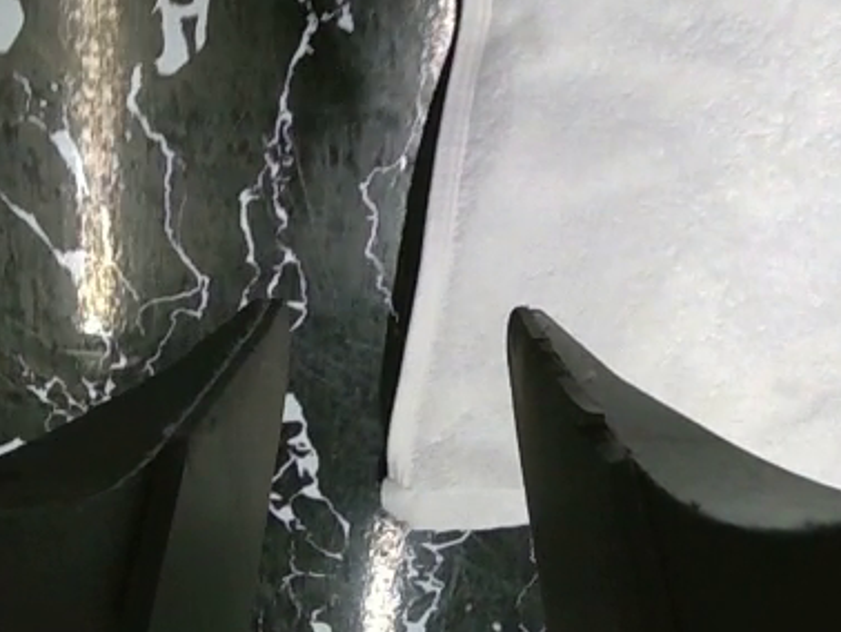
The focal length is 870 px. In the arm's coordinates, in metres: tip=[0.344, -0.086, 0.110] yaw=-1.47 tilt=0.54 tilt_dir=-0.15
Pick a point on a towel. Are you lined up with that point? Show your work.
Towel: pixel (777, 130)
Going straight down, the gripper lands at: (347, 164)
Offset right in the picture ≈ 0.126 m
Offset up in the picture ≈ 0.008 m
Picture right, in the arm's axes = (cos(yaw), sin(yaw)) = (cos(-1.47), sin(-1.47)) = (0.101, -0.995)
Picture up, in the arm's axes = (-sin(yaw), cos(yaw)) = (0.995, 0.101)
Move = offset right × picture right + offset up × picture up = 0.126 × (0.101, -0.995) + 0.008 × (0.995, 0.101) = (0.021, -0.125) m
Target = tip + move = (0.344, -0.086) + (0.021, -0.125) = (0.365, -0.211) m
Length of the move = √(0.021² + (-0.125)²) = 0.127 m
Lined up (within 0.02 m)? 0.127 ≥ 0.02, so no
